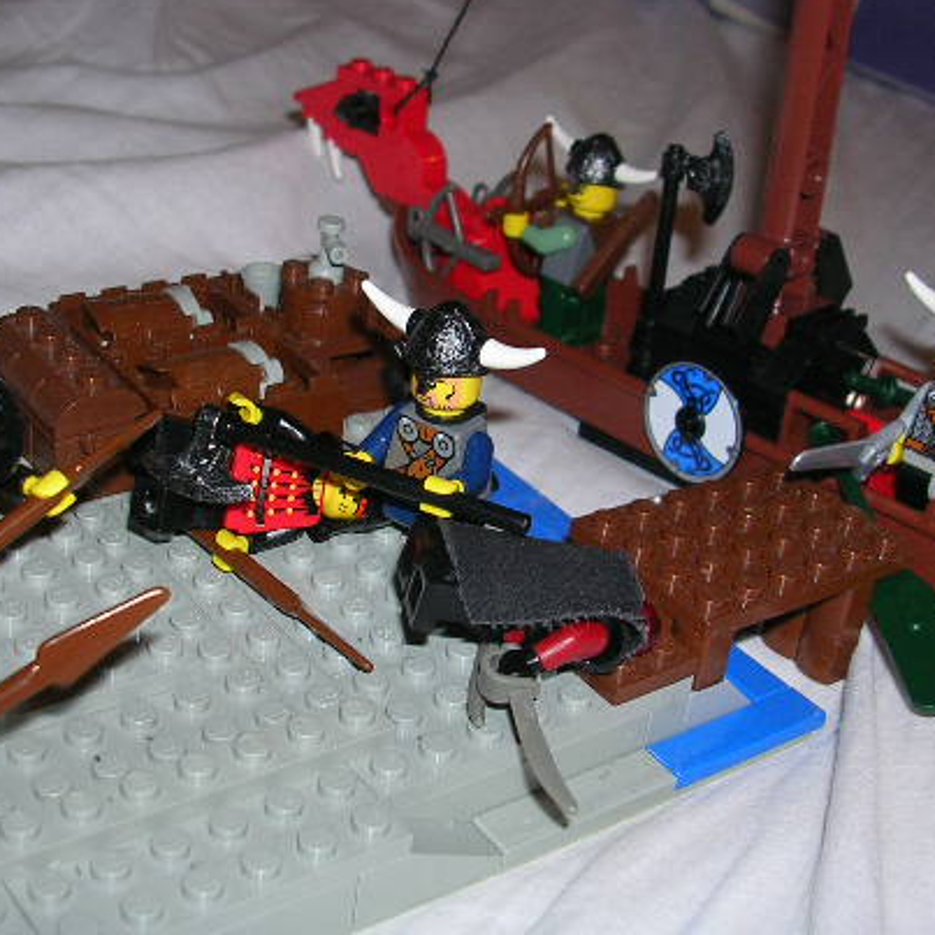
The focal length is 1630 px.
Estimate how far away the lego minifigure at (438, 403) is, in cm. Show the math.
Edge pixels: (361, 289), (546, 351)
Real size ≈ 3.2 cm
Size in the image = sqrt((546 - 361)^2 + (351 - 289)^2) = 195 px
Distance from the camera = focal length * real size / size in the image = 1630 * 3.2 / 195 = 26.7 cm
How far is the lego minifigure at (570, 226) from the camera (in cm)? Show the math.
Edge pixels: (593, 134), (562, 342)
Real size ≈ 4.6 cm
Size in the image = sqrt((593 - 562)^2 + (342 - 134)^2) = 210 px
Distance from the camera = focal length * real size / size in the image = 1630 * 4.6 / 210 = 35.7 cm
